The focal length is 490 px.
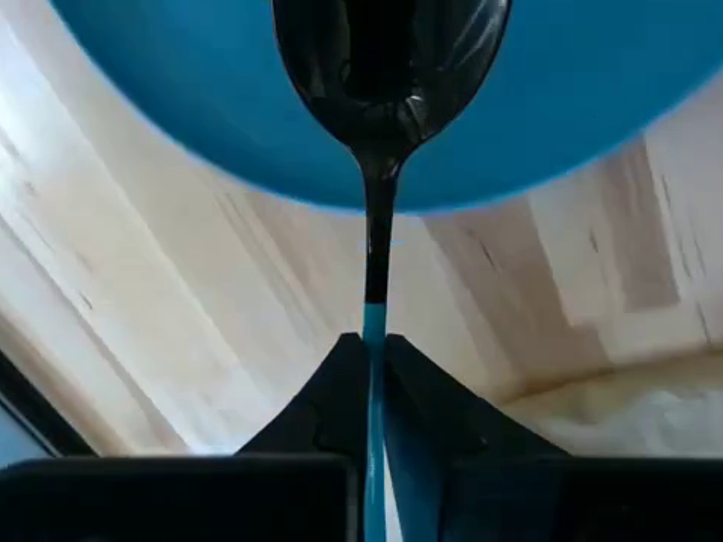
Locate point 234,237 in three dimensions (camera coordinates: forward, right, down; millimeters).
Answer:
(234, -62, -16)

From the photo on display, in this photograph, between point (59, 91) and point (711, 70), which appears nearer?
point (711, 70)

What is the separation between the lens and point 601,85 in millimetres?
166

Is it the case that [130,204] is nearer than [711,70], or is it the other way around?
[711,70]

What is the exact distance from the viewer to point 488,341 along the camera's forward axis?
0.235 metres

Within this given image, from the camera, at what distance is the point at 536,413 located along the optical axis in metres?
0.249

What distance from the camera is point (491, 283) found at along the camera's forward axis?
21.8 centimetres

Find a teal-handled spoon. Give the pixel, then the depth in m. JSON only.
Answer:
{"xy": [389, 60], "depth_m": 0.082}

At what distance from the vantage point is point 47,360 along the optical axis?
0.315 meters

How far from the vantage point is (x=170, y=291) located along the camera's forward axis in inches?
10.23

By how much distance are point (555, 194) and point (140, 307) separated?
22.2cm

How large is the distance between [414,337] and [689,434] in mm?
130

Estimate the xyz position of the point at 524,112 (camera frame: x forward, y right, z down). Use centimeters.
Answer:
(17.5, 5.7, -5.6)

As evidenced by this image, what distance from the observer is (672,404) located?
22.6 centimetres

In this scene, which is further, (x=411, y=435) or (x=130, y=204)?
(x=130, y=204)

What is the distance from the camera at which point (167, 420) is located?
32.2 centimetres

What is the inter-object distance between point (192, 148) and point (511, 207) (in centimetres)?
13.0

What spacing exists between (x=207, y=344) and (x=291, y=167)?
13.0 cm
